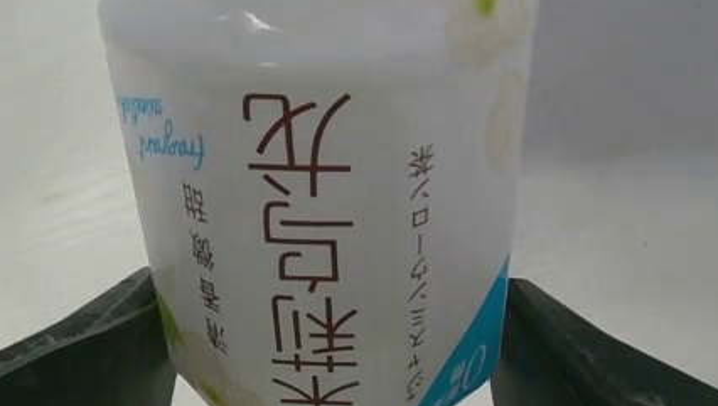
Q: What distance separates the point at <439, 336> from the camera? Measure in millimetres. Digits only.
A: 104
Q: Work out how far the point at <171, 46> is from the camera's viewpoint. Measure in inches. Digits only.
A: 3.2
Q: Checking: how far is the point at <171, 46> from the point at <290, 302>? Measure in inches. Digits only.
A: 1.4
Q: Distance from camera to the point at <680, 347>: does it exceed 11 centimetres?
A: Yes.
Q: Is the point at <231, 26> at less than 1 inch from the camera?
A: No.
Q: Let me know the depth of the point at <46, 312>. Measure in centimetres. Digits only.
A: 23.0
